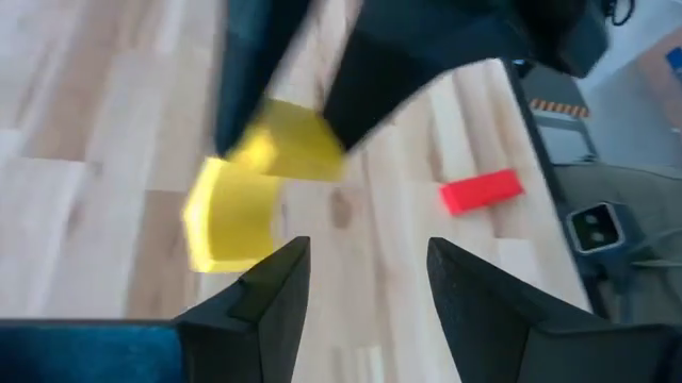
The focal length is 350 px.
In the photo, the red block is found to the right of the gripper.
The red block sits thirty-four centimetres from the camera.
